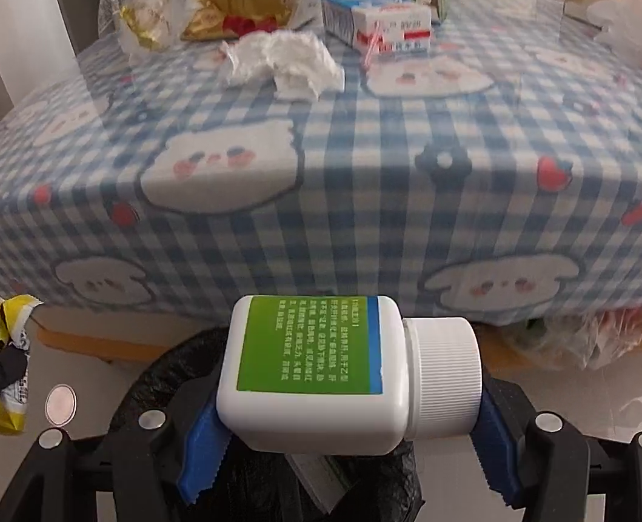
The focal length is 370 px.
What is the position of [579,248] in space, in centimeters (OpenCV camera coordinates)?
(17.8, -0.8, 21.3)

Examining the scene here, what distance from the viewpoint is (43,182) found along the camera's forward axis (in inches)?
9.12

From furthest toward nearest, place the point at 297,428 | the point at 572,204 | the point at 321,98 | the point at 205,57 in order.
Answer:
the point at 205,57 → the point at 321,98 → the point at 572,204 → the point at 297,428

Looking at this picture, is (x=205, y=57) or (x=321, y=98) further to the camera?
(x=205, y=57)

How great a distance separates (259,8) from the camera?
373 mm

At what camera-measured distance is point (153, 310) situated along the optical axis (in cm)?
32.3

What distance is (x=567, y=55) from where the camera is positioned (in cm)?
28.7

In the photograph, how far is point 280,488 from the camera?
45.1 centimetres

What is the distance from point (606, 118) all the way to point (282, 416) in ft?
0.949

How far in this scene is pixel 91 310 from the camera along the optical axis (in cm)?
34.7

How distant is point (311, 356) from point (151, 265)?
220 millimetres

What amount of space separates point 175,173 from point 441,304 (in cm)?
21.3

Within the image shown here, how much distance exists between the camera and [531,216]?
19.6 centimetres

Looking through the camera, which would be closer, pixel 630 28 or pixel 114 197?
pixel 114 197

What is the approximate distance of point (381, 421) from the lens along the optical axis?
7.9 cm

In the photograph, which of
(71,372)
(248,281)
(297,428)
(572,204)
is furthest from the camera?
(71,372)

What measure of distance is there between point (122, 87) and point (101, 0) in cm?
115.9

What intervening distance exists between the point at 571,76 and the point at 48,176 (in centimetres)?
45.7

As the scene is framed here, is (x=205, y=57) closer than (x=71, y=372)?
Yes

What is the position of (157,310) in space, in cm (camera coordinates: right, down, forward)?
(-15.4, 4.7, 32.5)

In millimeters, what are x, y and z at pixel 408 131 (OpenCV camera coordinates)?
(50, -74, 202)

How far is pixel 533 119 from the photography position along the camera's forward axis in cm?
20.4
